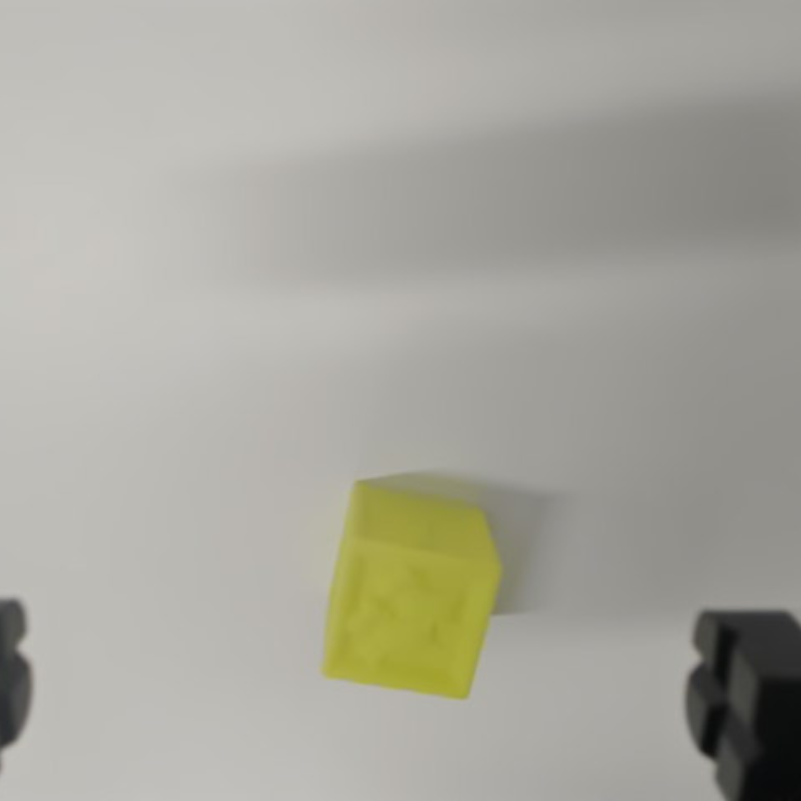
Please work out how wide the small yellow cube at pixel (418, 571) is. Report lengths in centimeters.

5.6

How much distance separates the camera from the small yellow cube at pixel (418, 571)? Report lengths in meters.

0.294

